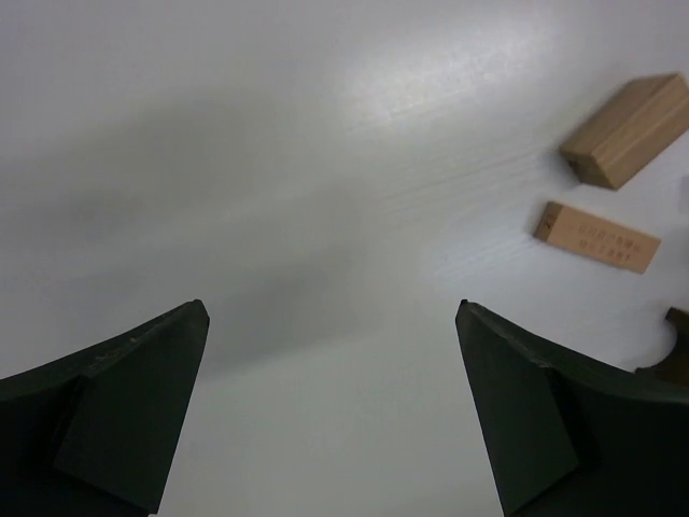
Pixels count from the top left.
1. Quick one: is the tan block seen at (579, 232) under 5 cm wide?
yes
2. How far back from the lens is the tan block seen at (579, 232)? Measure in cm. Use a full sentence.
The estimated depth of the tan block seen at (579, 232) from the camera is 25 cm.
